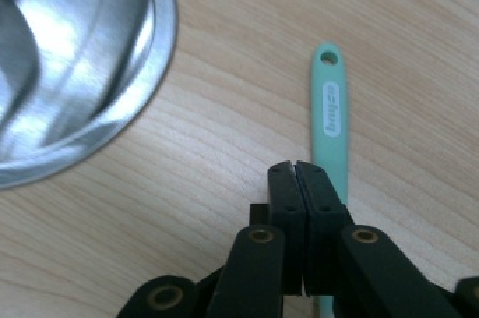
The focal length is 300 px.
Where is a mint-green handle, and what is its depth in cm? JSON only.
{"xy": [328, 69], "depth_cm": 13.0}
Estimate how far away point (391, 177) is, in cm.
12.5
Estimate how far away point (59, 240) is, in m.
0.113
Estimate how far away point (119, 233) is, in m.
0.115
